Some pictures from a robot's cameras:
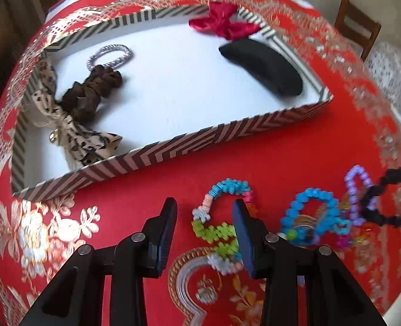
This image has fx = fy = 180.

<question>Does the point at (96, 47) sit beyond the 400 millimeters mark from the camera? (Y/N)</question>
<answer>N</answer>
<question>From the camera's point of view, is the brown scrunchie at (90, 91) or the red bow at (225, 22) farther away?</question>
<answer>The red bow</answer>
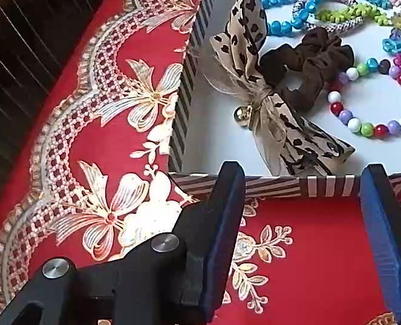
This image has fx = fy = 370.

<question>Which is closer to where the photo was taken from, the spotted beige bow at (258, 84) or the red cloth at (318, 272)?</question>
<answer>The red cloth</answer>
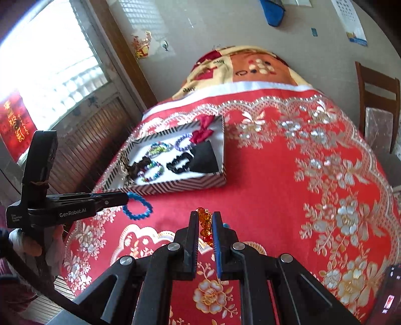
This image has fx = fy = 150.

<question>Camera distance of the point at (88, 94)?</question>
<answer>514 millimeters</answer>
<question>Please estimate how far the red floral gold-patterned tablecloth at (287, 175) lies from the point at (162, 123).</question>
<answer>469 millimeters</answer>
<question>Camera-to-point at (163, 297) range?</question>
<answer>46 millimeters</answer>
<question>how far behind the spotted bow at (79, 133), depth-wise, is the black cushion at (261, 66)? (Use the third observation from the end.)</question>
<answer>46 millimeters</answer>
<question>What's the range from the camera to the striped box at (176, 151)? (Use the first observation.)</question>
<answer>137 millimeters</answer>
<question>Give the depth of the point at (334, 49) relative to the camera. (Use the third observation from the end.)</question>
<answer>286 millimeters</answer>
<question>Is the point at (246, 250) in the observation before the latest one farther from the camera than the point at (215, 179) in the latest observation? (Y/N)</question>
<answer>N</answer>
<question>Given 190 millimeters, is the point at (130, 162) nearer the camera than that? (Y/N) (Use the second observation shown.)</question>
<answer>N</answer>
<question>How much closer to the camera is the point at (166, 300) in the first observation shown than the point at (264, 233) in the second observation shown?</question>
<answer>117 millimeters</answer>
